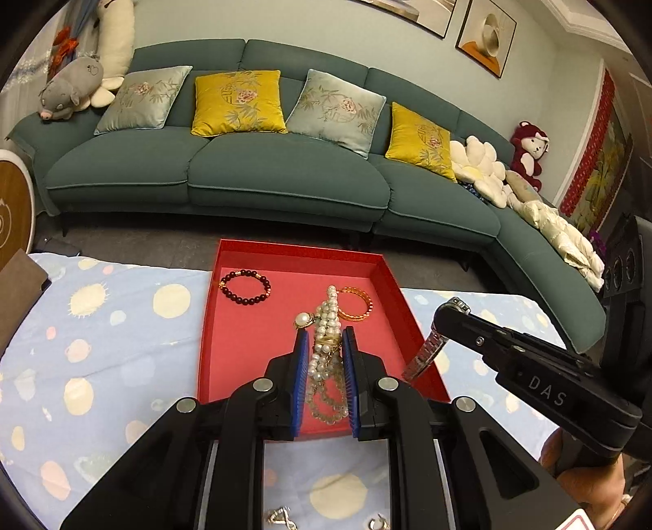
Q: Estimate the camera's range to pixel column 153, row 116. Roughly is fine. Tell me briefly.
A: Looking through the camera, pixel column 153, row 116 is about 73cm away.
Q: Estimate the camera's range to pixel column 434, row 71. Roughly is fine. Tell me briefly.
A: Looking through the camera, pixel column 434, row 71 is about 115cm away.
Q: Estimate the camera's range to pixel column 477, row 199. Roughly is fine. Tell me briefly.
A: Looking through the camera, pixel column 477, row 199 is about 111cm away.
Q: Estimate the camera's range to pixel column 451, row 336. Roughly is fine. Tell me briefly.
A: Looking through the camera, pixel column 451, row 336 is about 14cm away.
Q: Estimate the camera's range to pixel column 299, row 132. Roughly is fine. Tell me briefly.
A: Looking through the camera, pixel column 299, row 132 is about 102cm away.
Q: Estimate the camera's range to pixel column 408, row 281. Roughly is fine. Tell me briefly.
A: Looking through the camera, pixel column 408, row 281 is about 110cm away.
